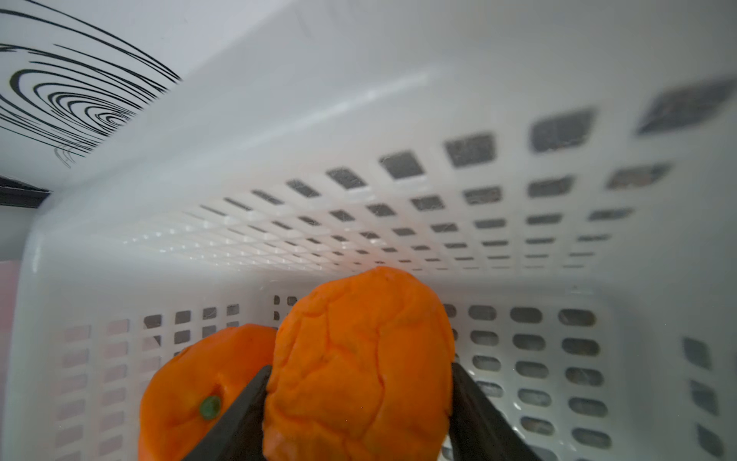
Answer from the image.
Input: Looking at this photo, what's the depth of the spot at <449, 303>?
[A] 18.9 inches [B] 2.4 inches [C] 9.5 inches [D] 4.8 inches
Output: [D]
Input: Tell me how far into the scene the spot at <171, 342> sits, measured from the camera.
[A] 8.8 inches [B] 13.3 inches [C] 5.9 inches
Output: [C]
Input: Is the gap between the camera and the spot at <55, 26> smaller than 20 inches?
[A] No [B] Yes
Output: [B]
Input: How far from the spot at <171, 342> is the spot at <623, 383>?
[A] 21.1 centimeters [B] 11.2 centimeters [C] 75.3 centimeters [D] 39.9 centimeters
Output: [A]
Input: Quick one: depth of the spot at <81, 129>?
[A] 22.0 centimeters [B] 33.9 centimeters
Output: [B]
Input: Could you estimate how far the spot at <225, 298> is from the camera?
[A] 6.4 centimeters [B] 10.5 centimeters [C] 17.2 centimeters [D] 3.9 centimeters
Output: [C]
